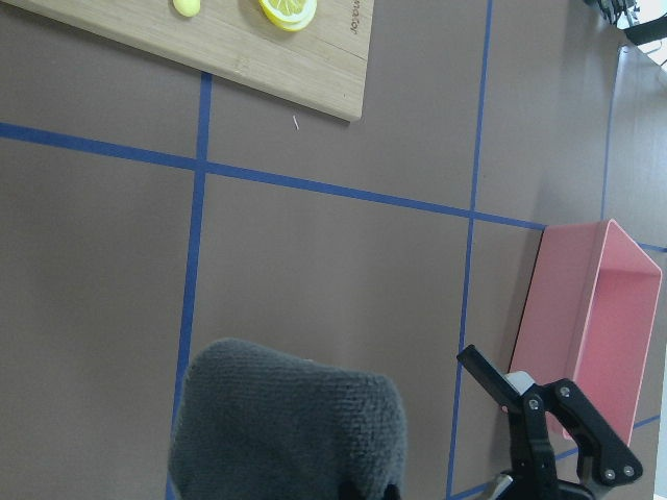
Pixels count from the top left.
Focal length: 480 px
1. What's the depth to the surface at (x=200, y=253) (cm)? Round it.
43
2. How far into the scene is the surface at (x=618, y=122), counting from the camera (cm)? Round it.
93
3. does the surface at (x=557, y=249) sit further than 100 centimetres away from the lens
no
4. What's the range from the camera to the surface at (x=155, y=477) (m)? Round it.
0.42
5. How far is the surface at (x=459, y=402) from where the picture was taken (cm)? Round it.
67
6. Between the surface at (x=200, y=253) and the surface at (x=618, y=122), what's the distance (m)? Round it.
0.87
